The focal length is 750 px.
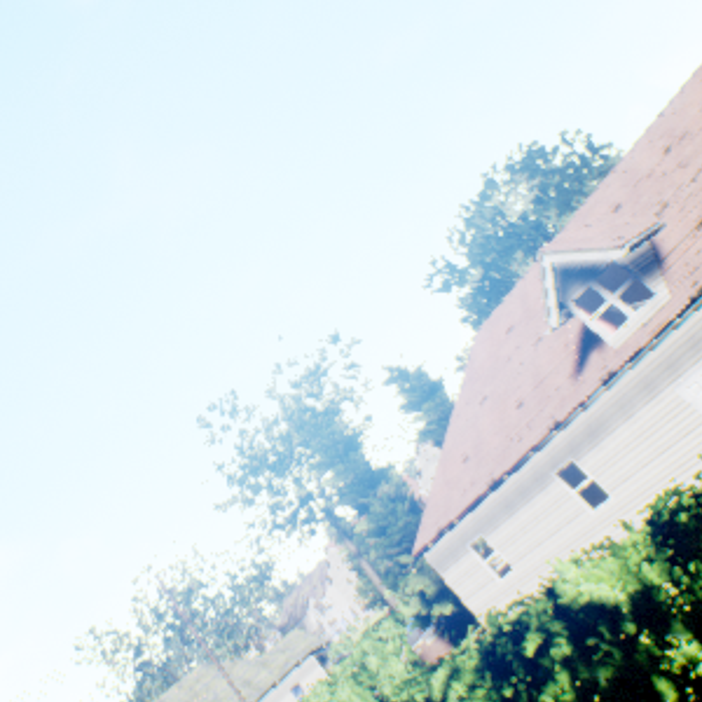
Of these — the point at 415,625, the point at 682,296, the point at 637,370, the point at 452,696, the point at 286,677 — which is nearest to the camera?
the point at 452,696

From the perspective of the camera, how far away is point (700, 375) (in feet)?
68.3

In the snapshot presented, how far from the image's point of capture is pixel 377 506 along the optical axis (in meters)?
31.8

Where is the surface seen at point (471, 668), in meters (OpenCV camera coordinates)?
(1.22, 3.47, 8.96)

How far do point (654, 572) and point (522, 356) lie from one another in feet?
64.4

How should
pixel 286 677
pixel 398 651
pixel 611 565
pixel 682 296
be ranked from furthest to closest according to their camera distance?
pixel 286 677 → pixel 398 651 → pixel 682 296 → pixel 611 565

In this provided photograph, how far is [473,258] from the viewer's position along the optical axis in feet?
121

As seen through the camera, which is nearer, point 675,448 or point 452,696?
point 452,696

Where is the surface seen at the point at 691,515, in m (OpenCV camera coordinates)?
(2.76, 1.35, 7.05)

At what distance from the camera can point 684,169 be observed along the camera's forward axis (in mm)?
21756

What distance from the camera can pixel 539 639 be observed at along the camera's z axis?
321 inches

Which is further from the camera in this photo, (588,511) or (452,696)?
(588,511)

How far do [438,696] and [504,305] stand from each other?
20976mm

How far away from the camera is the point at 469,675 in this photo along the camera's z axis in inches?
360

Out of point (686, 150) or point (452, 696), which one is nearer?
point (452, 696)

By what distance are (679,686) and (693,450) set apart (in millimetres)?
15231

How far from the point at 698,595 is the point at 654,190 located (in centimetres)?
1771

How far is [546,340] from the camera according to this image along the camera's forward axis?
25.5 meters

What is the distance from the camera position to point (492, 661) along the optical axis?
29.3 ft

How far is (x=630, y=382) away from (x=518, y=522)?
6673 millimetres

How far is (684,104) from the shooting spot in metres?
22.7

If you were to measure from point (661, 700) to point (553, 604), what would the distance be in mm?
1148

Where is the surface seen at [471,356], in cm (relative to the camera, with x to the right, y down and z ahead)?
(435, 10, 3034)
